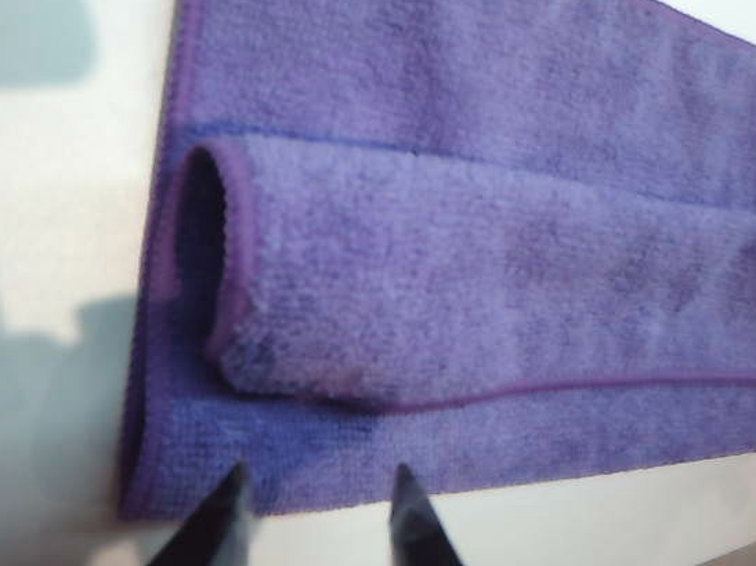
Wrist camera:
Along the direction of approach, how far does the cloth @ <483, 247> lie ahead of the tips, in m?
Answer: 0.061 m
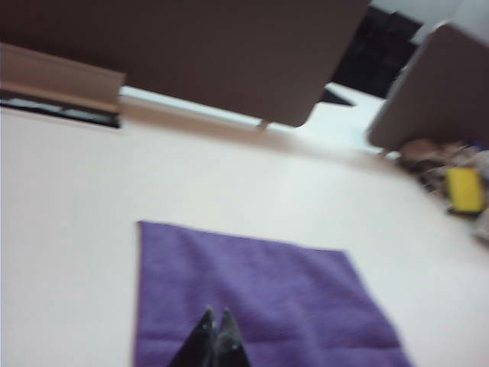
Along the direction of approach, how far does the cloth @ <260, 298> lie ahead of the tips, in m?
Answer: 0.198 m
